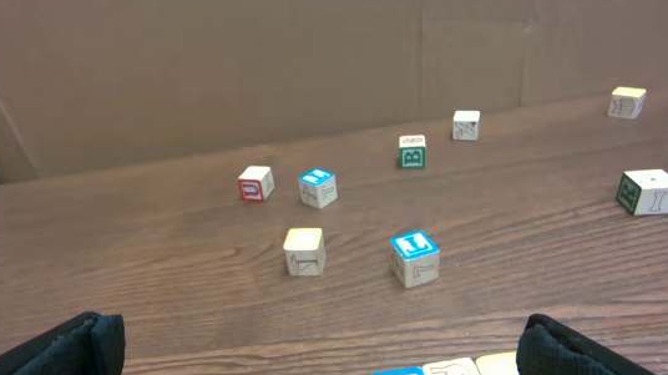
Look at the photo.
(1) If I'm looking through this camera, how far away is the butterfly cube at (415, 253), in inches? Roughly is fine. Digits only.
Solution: 12
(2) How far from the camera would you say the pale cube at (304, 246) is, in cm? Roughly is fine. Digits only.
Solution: 34
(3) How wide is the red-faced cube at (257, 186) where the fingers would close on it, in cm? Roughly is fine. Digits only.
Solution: 4
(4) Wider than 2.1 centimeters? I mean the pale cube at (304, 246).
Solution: Yes
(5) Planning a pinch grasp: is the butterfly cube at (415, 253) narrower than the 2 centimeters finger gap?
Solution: No
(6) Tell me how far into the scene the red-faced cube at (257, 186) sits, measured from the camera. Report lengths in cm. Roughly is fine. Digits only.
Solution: 46
